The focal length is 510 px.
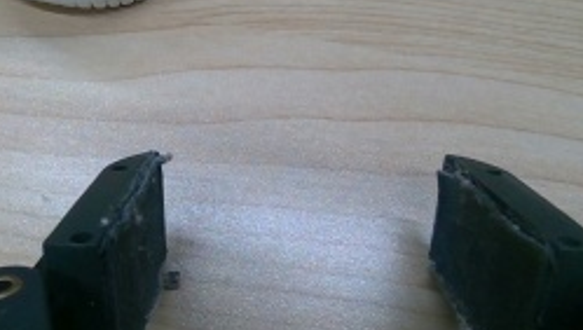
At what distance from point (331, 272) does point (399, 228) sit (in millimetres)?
18

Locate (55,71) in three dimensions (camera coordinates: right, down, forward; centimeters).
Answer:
(-6.1, -2.4, 12.7)

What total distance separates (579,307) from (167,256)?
0.073 metres

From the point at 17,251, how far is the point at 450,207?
8.7 centimetres

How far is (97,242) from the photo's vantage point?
0.198 feet

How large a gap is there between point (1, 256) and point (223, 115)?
0.058 meters

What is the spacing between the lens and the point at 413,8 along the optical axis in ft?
0.480

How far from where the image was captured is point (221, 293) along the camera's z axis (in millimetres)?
102

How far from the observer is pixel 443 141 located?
0.124 metres

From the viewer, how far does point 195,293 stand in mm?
101

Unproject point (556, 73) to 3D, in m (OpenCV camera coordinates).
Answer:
(0.069, -0.024, 0.137)

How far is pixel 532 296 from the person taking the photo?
68 millimetres

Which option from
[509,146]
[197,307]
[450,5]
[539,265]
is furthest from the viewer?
[450,5]

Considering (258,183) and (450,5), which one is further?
(450,5)

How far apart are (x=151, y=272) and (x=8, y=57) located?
0.276 feet

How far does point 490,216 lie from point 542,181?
5.1cm

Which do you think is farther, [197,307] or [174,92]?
[174,92]

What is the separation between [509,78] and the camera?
13.5 cm

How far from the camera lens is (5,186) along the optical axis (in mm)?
110

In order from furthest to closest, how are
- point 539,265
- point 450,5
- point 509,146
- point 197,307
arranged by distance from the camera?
point 450,5 > point 509,146 > point 197,307 > point 539,265

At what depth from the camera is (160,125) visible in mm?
121

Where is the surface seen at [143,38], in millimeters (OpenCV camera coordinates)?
(-40, -34, 135)

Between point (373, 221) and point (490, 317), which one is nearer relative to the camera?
point (490, 317)
